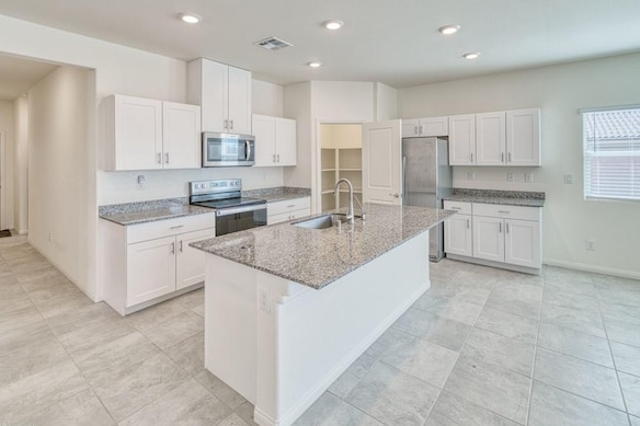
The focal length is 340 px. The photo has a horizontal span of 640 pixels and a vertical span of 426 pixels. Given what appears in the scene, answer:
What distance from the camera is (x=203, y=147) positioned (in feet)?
12.8

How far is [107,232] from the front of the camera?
336 cm

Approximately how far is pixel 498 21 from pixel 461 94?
2.17 metres

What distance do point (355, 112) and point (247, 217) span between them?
2341 mm

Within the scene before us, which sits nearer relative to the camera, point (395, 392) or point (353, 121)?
point (395, 392)

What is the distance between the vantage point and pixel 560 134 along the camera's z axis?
14.0ft

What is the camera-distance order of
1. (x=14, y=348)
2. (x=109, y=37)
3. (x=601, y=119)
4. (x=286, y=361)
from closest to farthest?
1. (x=286, y=361)
2. (x=14, y=348)
3. (x=109, y=37)
4. (x=601, y=119)

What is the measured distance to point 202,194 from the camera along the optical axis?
4.25 metres

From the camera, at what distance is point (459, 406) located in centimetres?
196

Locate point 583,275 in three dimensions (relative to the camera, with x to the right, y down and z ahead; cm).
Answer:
(324, 77, 409)

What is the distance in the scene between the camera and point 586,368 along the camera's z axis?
2287 millimetres

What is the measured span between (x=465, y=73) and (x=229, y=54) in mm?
3153

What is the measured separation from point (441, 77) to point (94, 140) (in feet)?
14.5

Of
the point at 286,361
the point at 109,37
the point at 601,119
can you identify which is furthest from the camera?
the point at 601,119

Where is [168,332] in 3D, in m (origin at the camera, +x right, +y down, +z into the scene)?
(-1.28, 1.01, 2.86)

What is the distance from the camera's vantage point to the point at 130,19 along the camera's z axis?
9.30 ft

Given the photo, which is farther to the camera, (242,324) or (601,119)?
(601,119)

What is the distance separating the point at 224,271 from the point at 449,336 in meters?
1.90

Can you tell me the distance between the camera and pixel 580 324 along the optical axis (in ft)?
9.49

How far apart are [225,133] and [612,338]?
4.29m

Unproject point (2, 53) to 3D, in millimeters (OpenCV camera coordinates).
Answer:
(-2650, -1337, 2834)

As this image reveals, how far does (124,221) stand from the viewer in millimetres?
3040

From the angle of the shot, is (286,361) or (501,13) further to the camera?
(501,13)
